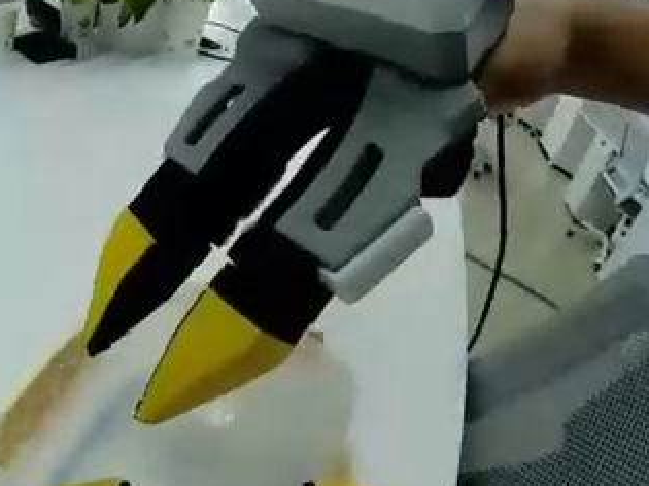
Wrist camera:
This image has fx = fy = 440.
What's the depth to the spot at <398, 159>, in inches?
4.2 inches.
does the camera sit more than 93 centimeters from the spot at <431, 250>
No.
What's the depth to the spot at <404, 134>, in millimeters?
108 millimeters.
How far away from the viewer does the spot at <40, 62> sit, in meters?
0.526 meters.
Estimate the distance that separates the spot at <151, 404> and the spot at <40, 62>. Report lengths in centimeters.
65.5 centimeters.
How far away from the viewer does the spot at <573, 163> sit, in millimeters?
4308 millimeters.
